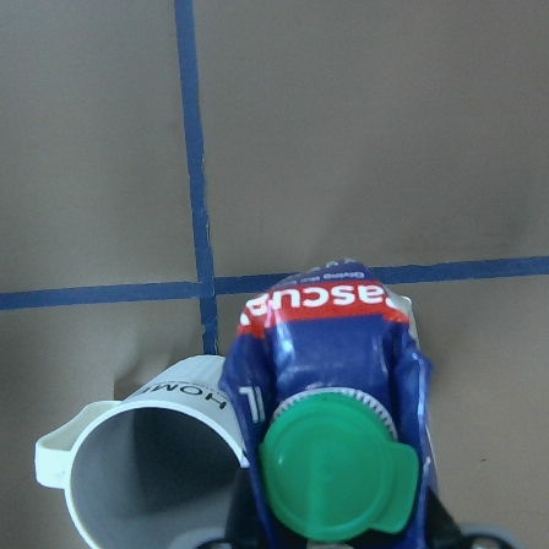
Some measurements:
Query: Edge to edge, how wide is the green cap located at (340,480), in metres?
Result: 0.035 m.
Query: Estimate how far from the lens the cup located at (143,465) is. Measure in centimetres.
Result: 31.5 cm.
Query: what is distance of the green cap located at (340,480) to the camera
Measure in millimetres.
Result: 126 mm.
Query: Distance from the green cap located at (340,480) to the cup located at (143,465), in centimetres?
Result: 21.6 cm.
